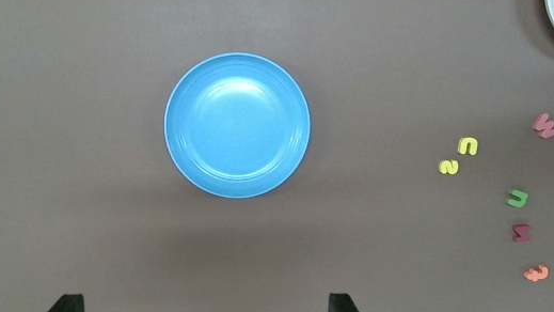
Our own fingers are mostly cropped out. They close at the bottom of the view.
How far left or right of the fingertips is the blue plate located at 236,118?
Right: 13 millimeters

How far back from the lens is the blue plate located at 236,118?
578 millimeters

Operator here: in the gripper camera, should I jog up or down to aim at the blue plate located at 236,118?
Up

